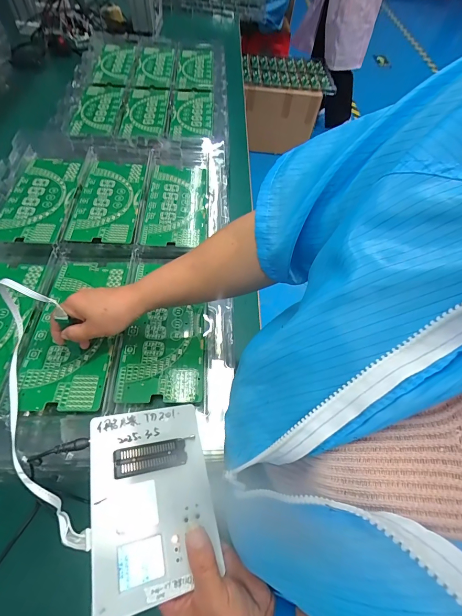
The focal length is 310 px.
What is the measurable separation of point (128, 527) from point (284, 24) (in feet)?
7.207

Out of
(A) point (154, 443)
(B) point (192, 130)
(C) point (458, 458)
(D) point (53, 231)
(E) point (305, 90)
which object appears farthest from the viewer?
(E) point (305, 90)

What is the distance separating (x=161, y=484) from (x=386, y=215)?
293mm

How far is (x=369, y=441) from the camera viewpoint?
17.5cm

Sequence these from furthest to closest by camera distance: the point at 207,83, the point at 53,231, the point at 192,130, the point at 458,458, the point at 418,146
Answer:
the point at 207,83
the point at 192,130
the point at 53,231
the point at 418,146
the point at 458,458

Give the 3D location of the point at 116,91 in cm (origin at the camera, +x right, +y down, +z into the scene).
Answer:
(-31.2, -58.6, 83.3)

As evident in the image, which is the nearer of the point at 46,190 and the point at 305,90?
the point at 46,190

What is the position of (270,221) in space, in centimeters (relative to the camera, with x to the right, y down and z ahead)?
(4.1, -8.9, 31.6)

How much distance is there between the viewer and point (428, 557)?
12.4 cm

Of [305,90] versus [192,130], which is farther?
[305,90]

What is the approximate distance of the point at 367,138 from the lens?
23.3cm

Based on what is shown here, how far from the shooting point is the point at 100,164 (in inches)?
25.16

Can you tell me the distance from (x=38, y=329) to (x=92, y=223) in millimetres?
215

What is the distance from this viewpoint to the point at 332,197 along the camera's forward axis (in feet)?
0.875

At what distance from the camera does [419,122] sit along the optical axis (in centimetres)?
19.9

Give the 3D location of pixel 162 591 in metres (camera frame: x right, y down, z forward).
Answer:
(-0.055, 0.227, 0.247)

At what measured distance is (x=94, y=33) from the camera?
1.040 meters

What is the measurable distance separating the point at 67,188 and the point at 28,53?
0.797 meters

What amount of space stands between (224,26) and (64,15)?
1.935 feet

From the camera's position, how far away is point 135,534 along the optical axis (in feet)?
0.860

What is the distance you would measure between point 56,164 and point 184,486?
2.139ft

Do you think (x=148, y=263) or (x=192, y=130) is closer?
(x=148, y=263)

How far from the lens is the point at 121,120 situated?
78.5cm
